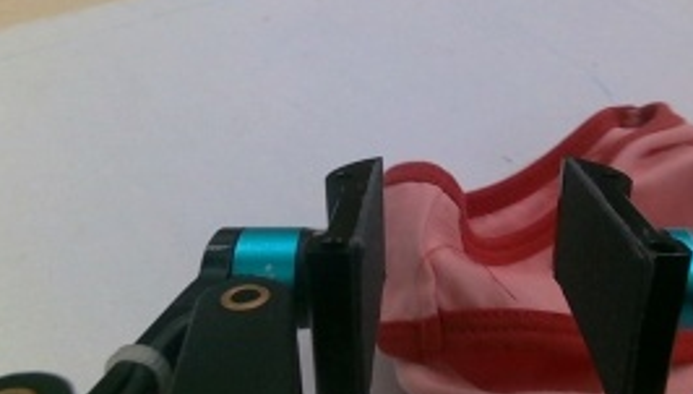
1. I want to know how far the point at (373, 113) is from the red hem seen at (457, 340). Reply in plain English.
A string stretched from the point at (373, 113) to the red hem seen at (457, 340) would measure 12.3 cm.
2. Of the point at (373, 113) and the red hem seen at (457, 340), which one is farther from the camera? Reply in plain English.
Out of the red hem seen at (457, 340) and the point at (373, 113), the one further from the camera is the point at (373, 113).
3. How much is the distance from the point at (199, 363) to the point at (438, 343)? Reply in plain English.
In the real scene, the point at (199, 363) and the point at (438, 343) are separated by 8.6 cm, point to point.
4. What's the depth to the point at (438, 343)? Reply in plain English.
The point at (438, 343) is at a depth of 13.8 cm.
